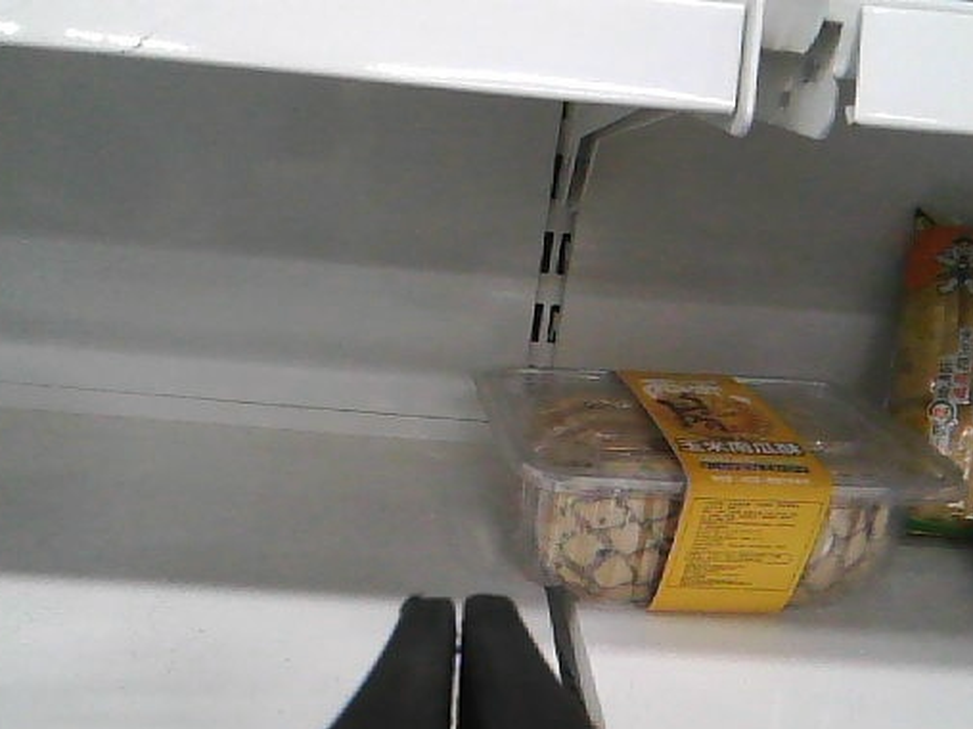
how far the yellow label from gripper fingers That's about 36.8 centimeters.
